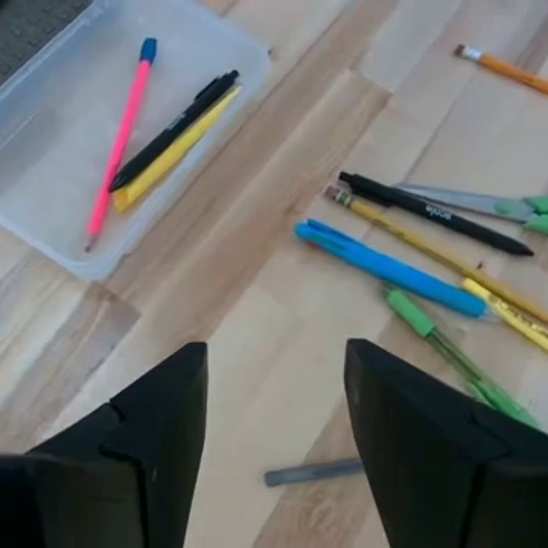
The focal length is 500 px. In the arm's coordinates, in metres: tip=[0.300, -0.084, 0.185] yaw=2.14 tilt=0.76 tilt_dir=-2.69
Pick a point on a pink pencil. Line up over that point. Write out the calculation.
Pink pencil: at (121, 134)
Going straight down, the gripper lands at: (215, 443)
Error right in the image ~ -0.071 m
Error up in the image ~ 0.206 m
Image right, in the arm's axes = (cos(yaw), sin(yaw)) = (cos(2.14), sin(2.14)) = (-0.539, 0.842)
Image up, in the arm's axes = (-sin(yaw), cos(yaw)) = (-0.842, -0.539)
Move = error right * image right + error up * image up = -0.071 * (-0.539, 0.842) + 0.206 * (-0.842, -0.539) = (-0.135, -0.171) m
Goal = tip + move = (0.300, -0.084) + (-0.135, -0.171) = (0.165, -0.255) m
Distance to move = sqrt((-0.135)**2 + (-0.171)**2) = 0.218 m
Lined up before moving (within 0.02 m)? 0.218 >= 0.02, so no
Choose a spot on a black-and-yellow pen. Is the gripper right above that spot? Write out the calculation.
Black-and-yellow pen: at (175, 130)
Going straight down, the gripper lands at: (215, 443)
Error right in the image ~ -0.033 m
Error up in the image ~ 0.210 m
Image right, in the arm's axes = (cos(yaw), sin(yaw)) = (cos(2.14), sin(2.14)) = (-0.539, 0.842)
Image up, in the arm's axes = (-sin(yaw), cos(yaw)) = (-0.842, -0.539)
Move = error right * image right + error up * image up = -0.033 * (-0.539, 0.842) + 0.210 * (-0.842, -0.539) = (-0.159, -0.141) m
Goal = tip + move = (0.300, -0.084) + (-0.159, -0.141) = (0.141, -0.225) m
Distance to move = sqrt((-0.159)**2 + (-0.141)**2) = 0.213 m
Lined up (within 0.02 m)? 0.213 >= 0.02, so no
